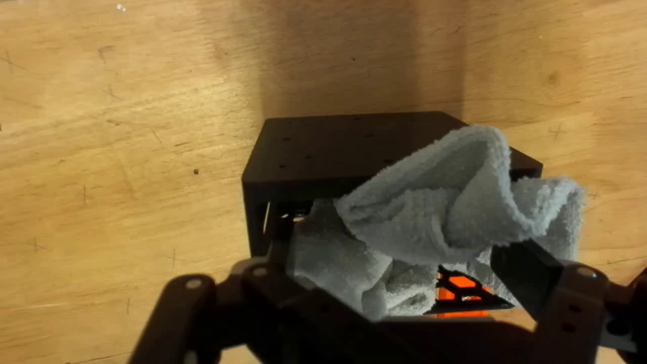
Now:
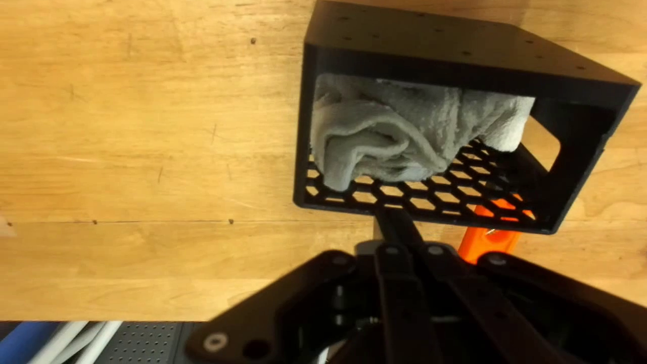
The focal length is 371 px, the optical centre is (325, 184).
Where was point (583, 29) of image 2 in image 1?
[484, 112]
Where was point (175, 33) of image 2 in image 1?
[125, 177]
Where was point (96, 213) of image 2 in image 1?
[69, 355]
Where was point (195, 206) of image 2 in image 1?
hidden
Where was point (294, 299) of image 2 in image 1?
on the gripper
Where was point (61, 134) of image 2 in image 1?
[28, 284]
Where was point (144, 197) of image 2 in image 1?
[115, 330]
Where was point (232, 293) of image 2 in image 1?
out of view
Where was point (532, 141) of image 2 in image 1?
hidden
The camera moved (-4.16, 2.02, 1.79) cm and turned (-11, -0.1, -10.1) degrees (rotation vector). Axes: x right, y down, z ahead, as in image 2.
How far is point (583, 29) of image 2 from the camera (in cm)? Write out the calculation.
Same point in image 1: (484, 112)
Lens distortion: small
With the camera's turn undone = (484, 112) rotated by (11, 0.1, 10.1) degrees = (510, 66)
Disparity in x = 510 - 583 = -73 px
Pixels from centre = 510 - 325 = 185 px
Depth = (focal length * move right - pixels from centre * move ahead) / disparity = (371 * (-4.16) - 185 * 1.79) / (-73) = (-1543.36 - 331.15) / (-73) = -1874.51 / (-73) = 25.7 cm
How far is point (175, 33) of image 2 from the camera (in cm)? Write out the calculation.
Same point in image 1: (125, 177)
Lens distortion: small
With the camera's turn undone = (125, 177) rotated by (11, 0.1, 10.1) degrees = (130, 69)
Disparity in x = 130 - 175 = -45 px
Pixels from centre = 130 - 325 = -195 px
Depth = (focal length * move right - pixels from centre * move ahead) / disparity = (371 * (-4.16) - (-195) * 1.79) / (-45) = (-1543.36 - (-349.05)) / (-45) = -1194.31 / (-45) = 26.5 cm
